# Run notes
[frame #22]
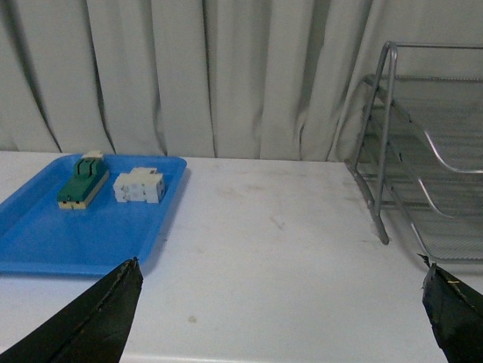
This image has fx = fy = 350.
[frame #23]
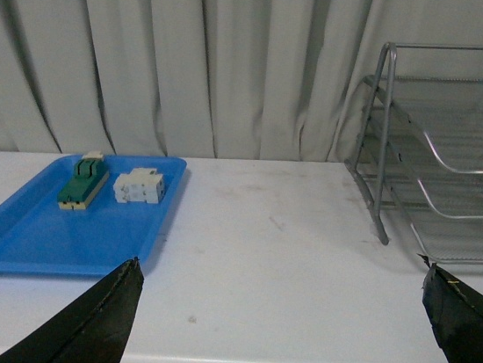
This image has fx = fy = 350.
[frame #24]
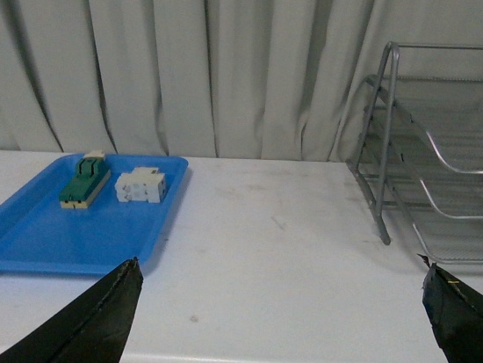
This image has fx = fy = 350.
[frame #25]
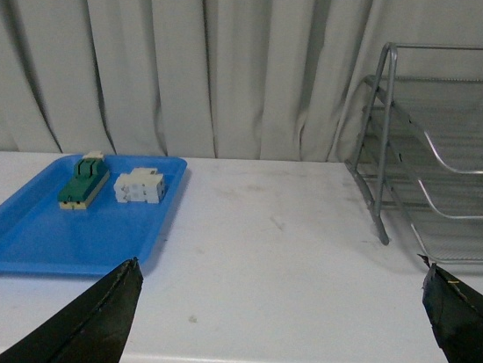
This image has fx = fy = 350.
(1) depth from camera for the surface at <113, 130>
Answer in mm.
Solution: Estimated at 738 mm.
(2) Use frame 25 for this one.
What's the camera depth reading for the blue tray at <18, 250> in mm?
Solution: 506 mm.
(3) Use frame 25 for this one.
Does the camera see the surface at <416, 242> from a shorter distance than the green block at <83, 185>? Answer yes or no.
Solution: yes
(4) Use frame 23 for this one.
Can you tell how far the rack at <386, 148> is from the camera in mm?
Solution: The rack at <386, 148> sits about 539 mm away.
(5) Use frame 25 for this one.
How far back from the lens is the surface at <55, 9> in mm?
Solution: Roughly 610 mm.
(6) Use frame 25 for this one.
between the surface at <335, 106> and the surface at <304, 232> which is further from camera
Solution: The farther one is the surface at <335, 106>.
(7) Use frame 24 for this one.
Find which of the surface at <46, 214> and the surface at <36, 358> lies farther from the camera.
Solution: The farther one is the surface at <46, 214>.
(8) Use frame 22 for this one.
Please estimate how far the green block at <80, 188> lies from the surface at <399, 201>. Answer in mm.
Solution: I'd say 526 mm.
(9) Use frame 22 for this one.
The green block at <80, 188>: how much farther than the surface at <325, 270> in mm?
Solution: Something like 127 mm.
